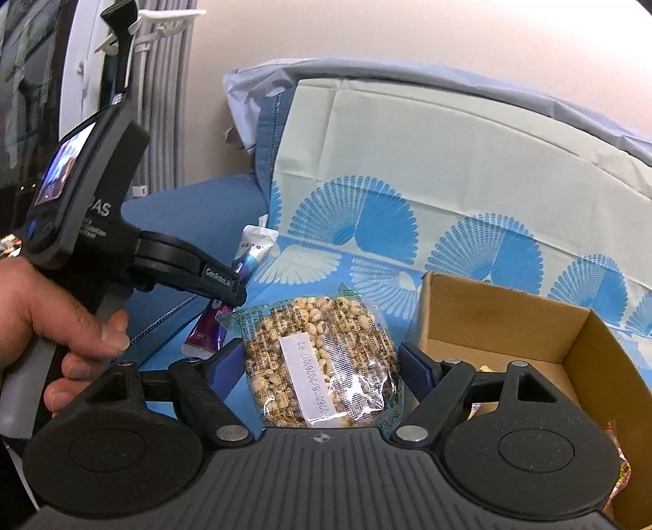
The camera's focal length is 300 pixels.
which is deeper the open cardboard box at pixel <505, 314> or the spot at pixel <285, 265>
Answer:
Depth comparison of the open cardboard box at pixel <505, 314> and the spot at pixel <285, 265>: the farther is the spot at pixel <285, 265>.
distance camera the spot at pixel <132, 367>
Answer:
Relative to the camera, the spot at pixel <132, 367> sits at a depth of 7.9 centimeters.
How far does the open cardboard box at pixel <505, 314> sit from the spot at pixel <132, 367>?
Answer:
The 3D distance between the spot at pixel <132, 367> and the open cardboard box at pixel <505, 314> comes to 42.1 centimeters.
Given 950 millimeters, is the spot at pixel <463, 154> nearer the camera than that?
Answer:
yep
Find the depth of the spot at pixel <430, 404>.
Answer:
In camera coordinates, the spot at pixel <430, 404> has a depth of 6.8 centimeters.
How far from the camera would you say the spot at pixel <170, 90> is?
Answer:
The range from the camera to the spot at pixel <170, 90> is 76.2 centimeters.
